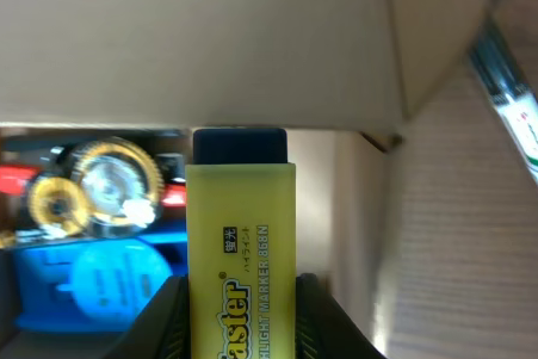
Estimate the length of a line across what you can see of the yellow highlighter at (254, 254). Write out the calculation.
Actual size ≈ 2.2 cm
Edges: (189, 254), (294, 254)
Size in pixels = 294 − 189 = 105 px
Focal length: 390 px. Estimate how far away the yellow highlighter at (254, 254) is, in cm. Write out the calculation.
Depth = focal length × actual size ÷ size in pixels = 390 × 2.2 ÷ 105 = 8.2 cm
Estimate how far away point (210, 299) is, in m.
0.081
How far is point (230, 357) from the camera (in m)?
0.080
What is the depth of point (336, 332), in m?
0.067
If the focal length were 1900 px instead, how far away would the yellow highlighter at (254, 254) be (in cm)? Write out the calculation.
Depth = focal length × actual size ÷ size in pixels = 1900 × 2.2 ÷ 105 = 39.8 cm
